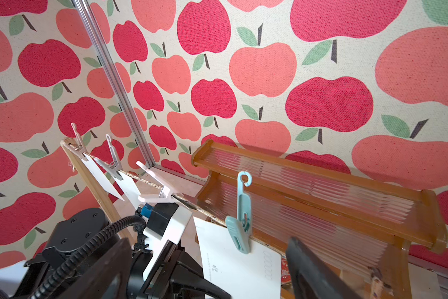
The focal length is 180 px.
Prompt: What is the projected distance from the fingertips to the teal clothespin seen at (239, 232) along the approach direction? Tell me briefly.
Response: Roughly 59 mm.

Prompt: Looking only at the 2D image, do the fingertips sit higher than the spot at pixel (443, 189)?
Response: No.

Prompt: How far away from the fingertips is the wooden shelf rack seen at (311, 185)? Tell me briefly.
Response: 386 mm in a straight line.

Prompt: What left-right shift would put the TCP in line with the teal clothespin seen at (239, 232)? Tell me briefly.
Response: Looks like 31 mm to the right.

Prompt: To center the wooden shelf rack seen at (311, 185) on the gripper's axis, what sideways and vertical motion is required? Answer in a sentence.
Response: It's 229 mm to the right and 166 mm down.

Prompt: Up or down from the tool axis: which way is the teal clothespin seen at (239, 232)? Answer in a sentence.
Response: For pointing at the teal clothespin seen at (239, 232), the required vertical shift in the tool frame is down.

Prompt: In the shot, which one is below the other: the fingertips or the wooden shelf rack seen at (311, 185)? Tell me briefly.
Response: The fingertips appear below the wooden shelf rack seen at (311, 185) in the shot.

